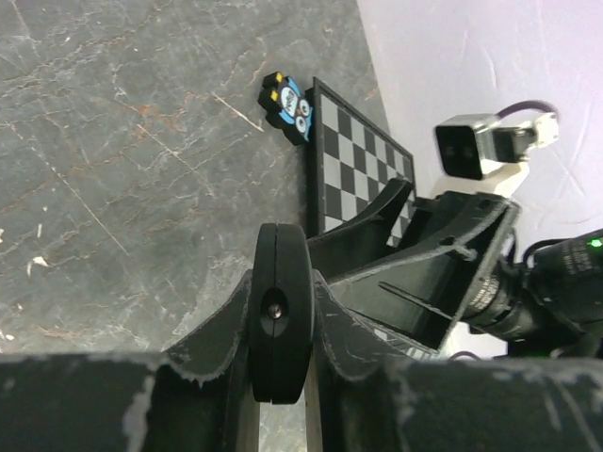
- If you measured from the camera, would the spot at (440, 144) or the spot at (48, 262) be closer? Tell me briefly.
- The spot at (48, 262), I think.
- At what distance from the camera does the spot at (101, 149) appear? Answer in a sentence.
- That's 262mm.
- Who is nearer to the camera, the spot at (21, 342) or the spot at (146, 173)? Tell me briefly.
- Closer: the spot at (21, 342)
- Who's farther from the camera here, the spot at (431, 311) or the spot at (208, 104)? Answer in a sentence.
- My answer is the spot at (208, 104).
